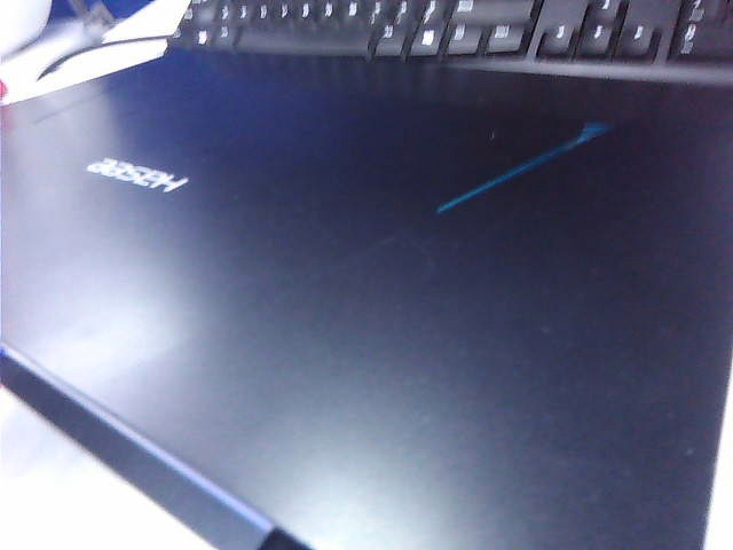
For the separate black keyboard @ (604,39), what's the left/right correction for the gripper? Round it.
0.12 m to the right or so.
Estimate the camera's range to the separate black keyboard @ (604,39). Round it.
0.27 m from the camera.
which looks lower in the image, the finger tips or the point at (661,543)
The point at (661,543) is lower in the image.
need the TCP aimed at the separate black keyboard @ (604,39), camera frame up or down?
Head up to aim at the separate black keyboard @ (604,39).
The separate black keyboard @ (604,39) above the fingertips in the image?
Yes.
